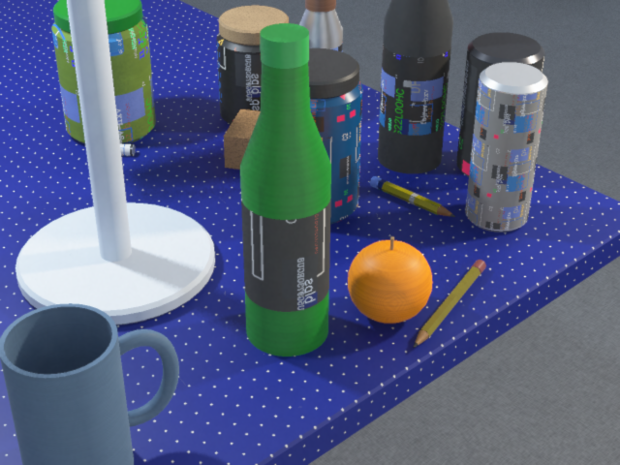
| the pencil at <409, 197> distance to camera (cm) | 89.0 |
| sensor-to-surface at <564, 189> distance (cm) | 91.7 |
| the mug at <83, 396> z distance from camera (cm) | 56.5 |
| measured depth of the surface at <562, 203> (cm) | 89.6 |
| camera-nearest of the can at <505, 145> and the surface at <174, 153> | can at <505, 145> |
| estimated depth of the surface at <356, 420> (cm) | 69.5 |
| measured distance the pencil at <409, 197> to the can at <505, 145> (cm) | 11.3 |
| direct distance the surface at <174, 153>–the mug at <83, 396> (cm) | 43.6 |
